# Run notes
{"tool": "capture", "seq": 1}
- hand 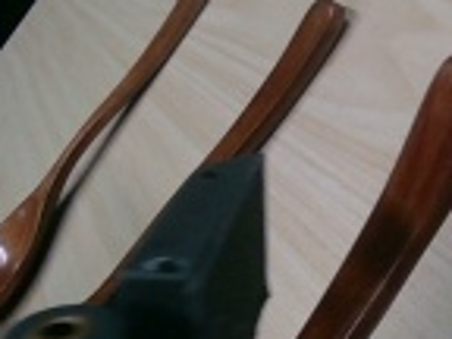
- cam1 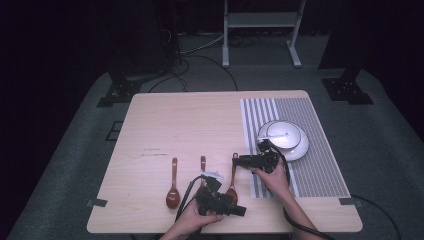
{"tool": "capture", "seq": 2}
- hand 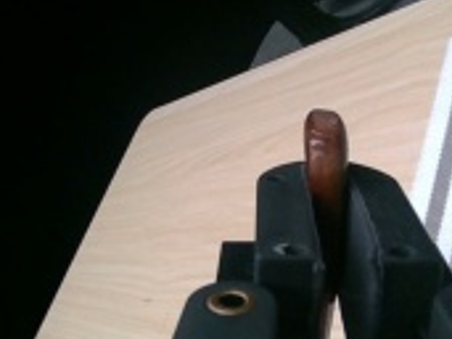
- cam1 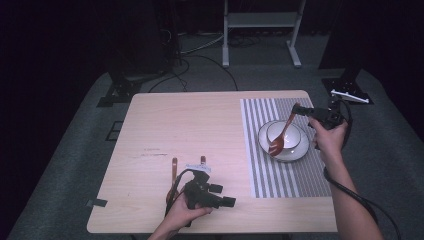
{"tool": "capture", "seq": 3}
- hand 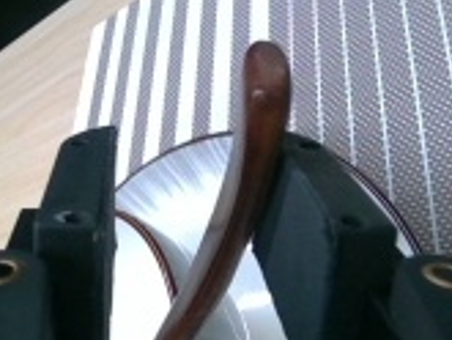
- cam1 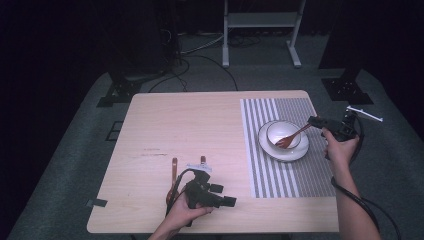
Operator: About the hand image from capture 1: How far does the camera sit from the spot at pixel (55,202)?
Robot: In camera coordinates, the spot at pixel (55,202) has a depth of 296 millimeters.
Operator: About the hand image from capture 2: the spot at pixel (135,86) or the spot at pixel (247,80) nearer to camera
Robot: Comparing how far the spot at pixel (135,86) and the spot at pixel (247,80) are from the camera, the nearer is the spot at pixel (247,80).
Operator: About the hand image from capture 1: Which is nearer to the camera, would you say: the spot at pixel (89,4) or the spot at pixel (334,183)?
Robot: Weighing the spot at pixel (89,4) against the spot at pixel (334,183) for camera distance, the nearer is the spot at pixel (334,183).
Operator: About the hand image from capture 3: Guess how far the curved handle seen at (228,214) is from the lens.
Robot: The z-distance from the camera to the curved handle seen at (228,214) is 95 millimeters.
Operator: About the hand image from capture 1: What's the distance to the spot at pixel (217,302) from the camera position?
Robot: In camera coordinates, the spot at pixel (217,302) has a depth of 78 millimeters.
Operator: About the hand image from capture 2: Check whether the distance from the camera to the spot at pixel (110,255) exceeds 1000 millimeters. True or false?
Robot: False
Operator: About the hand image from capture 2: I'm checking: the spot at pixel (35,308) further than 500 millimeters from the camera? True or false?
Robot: True
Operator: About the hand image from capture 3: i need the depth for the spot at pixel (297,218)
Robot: The range from the camera to the spot at pixel (297,218) is 86 millimeters.
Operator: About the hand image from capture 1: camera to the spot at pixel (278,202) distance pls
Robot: The image puts the spot at pixel (278,202) at a depth of 193 millimeters.
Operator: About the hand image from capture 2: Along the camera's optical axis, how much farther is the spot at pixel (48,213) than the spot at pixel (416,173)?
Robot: With the spot at pixel (416,173) set to zero depth, the spot at pixel (48,213) sits at 954 millimeters.
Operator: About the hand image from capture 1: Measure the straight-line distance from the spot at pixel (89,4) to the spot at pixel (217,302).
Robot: The distance separating the spot at pixel (89,4) and the spot at pixel (217,302) is roughly 358 millimeters.
